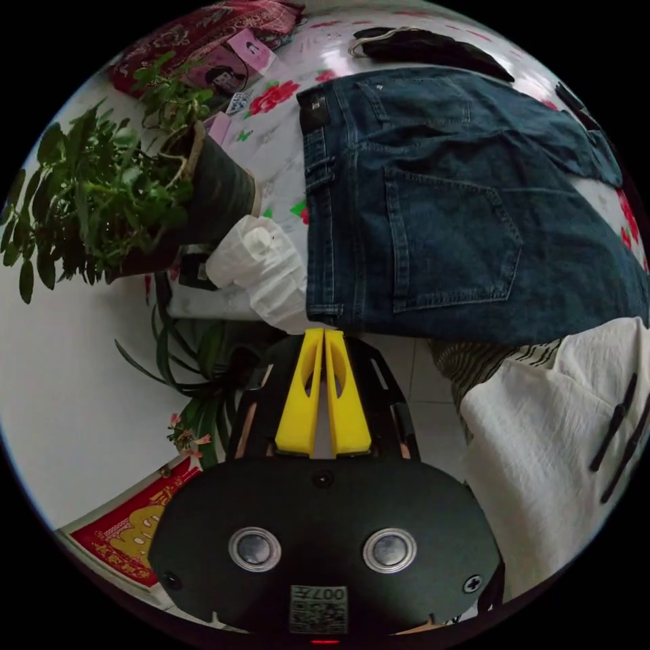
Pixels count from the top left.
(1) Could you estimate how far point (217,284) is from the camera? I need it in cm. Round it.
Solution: Somewhere near 28 cm.
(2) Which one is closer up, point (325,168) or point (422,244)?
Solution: Point (422,244) sits closer.
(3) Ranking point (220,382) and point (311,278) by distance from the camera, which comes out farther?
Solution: Point (220,382) is further.
